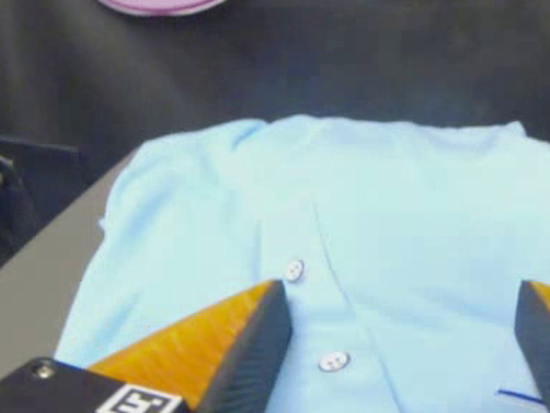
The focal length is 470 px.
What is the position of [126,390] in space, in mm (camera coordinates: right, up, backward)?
(-35, -47, -92)

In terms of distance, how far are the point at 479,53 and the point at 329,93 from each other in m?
0.170

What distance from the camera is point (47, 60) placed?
0.549 meters

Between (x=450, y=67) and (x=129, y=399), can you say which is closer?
(x=129, y=399)

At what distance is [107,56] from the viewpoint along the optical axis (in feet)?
1.740

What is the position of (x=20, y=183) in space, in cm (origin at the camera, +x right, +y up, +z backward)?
(-39.5, 1.3, -64.4)

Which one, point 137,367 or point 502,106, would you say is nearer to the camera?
point 137,367

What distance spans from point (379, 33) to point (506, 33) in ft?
0.445

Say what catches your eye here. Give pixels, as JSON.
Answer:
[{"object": "light blue buttoned shirt", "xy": [402, 243]}]

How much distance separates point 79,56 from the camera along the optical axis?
537 millimetres

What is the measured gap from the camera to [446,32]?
41.7 cm

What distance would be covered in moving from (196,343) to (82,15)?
0.533 meters

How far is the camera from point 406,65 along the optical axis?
0.451m

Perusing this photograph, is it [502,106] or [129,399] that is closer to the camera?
[129,399]

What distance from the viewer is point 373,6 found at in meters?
0.418

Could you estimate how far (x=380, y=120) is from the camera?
49.9cm

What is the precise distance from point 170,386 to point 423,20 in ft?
1.454

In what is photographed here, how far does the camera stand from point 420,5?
405 mm
